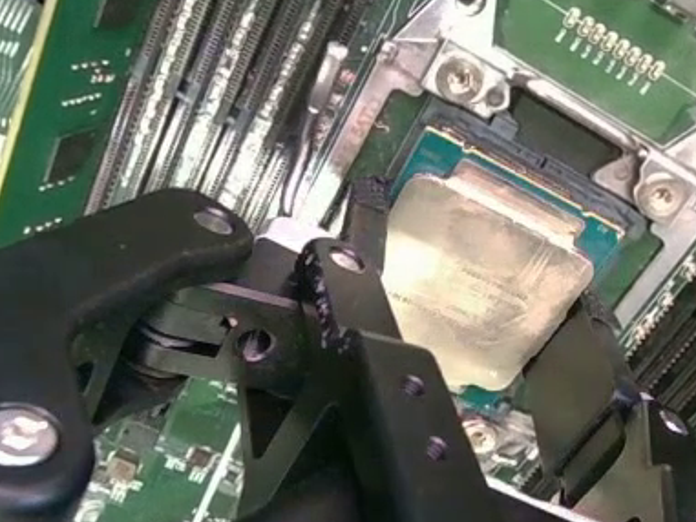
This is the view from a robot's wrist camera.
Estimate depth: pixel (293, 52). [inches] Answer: Around 5.5 in.
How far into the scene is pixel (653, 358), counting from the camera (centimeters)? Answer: Around 15.9 cm.
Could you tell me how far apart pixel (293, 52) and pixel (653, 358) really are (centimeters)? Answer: Around 10.3 cm.
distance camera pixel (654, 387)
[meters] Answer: Around 0.163 m.
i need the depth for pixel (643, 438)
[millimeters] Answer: Around 106 mm.
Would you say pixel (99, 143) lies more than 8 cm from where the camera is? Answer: Yep.
